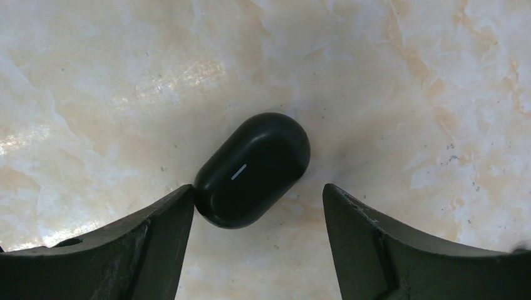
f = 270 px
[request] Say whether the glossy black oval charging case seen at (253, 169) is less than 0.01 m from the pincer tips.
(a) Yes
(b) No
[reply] b
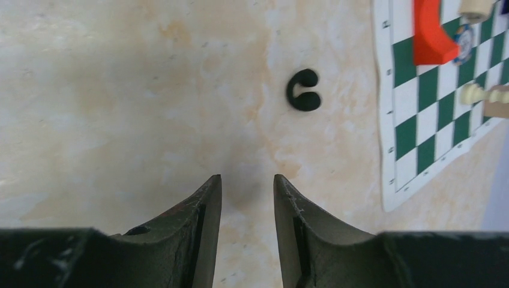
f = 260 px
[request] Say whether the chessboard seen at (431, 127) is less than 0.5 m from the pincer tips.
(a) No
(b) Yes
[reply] b
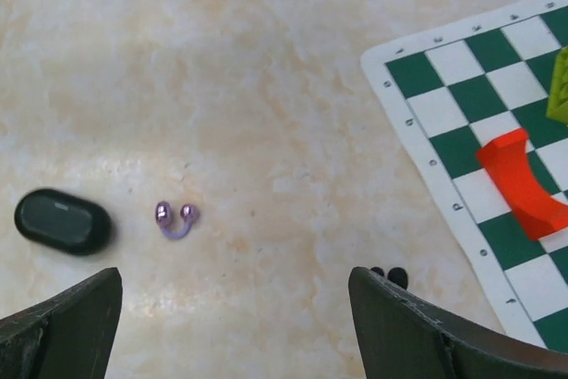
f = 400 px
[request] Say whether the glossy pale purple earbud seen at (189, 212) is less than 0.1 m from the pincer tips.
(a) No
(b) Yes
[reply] a
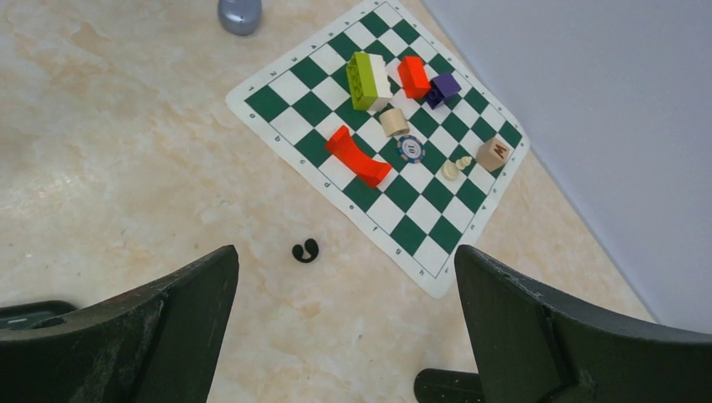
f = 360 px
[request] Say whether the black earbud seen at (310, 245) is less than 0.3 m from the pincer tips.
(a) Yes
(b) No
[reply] a
